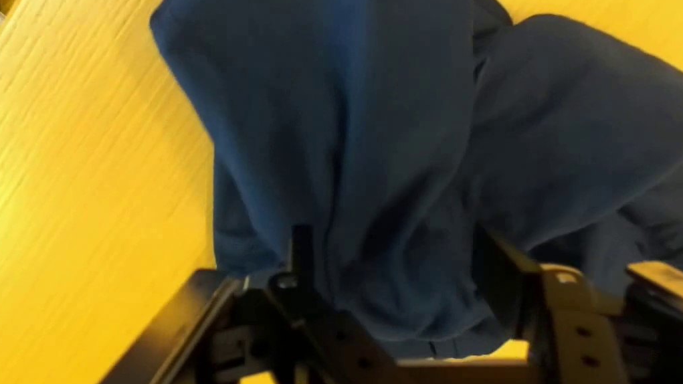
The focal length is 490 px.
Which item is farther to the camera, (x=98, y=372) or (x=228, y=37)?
(x=98, y=372)

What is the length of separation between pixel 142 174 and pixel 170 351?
0.625ft

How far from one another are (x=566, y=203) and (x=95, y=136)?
24.9 cm

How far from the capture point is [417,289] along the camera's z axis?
0.237 meters

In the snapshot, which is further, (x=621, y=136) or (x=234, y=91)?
(x=621, y=136)

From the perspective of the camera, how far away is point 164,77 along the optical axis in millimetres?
252

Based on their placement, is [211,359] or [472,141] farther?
[472,141]

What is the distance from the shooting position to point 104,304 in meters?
0.280

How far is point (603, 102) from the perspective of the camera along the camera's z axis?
0.829ft

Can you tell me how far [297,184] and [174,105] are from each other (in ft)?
0.277

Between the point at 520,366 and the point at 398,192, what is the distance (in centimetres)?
14.0

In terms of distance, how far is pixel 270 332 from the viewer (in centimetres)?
11.5

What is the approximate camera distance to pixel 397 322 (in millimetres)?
231

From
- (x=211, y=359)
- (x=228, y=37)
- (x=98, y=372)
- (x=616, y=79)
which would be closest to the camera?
(x=211, y=359)

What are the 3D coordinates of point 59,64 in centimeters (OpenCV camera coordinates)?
(-14.2, -6.4, 24.0)

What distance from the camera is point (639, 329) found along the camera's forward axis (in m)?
0.118

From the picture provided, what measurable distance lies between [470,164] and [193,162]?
0.149 m

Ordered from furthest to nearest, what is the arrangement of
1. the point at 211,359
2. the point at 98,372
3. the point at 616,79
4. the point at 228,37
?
the point at 98,372
the point at 616,79
the point at 228,37
the point at 211,359

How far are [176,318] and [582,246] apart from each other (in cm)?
25.4

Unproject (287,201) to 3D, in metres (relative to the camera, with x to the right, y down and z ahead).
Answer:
(-0.025, 0.004, 0.228)

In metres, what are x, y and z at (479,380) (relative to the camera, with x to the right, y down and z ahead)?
(0.026, 0.035, 0.092)

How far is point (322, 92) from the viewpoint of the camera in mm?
230

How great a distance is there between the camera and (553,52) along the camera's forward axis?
0.255 meters
